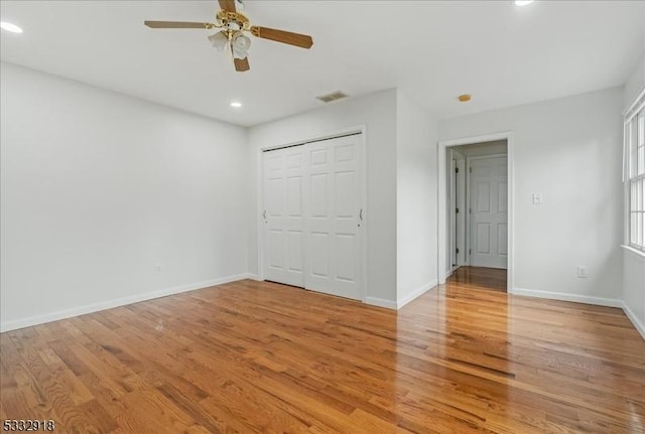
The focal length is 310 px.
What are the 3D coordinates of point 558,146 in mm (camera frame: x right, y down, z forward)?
(2944, -879, 3857)

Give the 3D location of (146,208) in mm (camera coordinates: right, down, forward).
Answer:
(-2274, -104, 4004)

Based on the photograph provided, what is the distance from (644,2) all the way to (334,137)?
9.55ft

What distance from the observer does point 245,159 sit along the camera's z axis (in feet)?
17.2

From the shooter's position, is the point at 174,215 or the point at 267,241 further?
the point at 267,241

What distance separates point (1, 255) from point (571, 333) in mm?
5353

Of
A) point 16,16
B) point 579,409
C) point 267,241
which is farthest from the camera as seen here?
point 267,241

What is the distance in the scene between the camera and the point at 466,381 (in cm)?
204

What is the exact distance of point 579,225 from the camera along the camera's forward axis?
12.3 feet

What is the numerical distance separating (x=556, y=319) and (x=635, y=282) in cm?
79

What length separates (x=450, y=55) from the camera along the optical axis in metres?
2.82

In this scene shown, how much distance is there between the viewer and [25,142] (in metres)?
3.08

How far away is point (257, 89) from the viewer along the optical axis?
360 centimetres

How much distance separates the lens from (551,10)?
219 cm

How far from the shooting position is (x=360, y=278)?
12.8 ft

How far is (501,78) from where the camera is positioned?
10.7 ft

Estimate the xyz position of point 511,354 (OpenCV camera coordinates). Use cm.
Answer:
(147, 108, 242)

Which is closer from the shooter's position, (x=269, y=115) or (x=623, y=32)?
(x=623, y=32)

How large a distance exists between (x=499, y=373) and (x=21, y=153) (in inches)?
182

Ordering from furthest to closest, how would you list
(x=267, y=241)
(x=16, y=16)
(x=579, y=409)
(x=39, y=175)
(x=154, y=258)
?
(x=267, y=241), (x=154, y=258), (x=39, y=175), (x=16, y=16), (x=579, y=409)

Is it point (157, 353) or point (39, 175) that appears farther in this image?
point (39, 175)

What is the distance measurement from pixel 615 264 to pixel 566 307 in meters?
0.74

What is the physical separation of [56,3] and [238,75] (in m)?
1.47
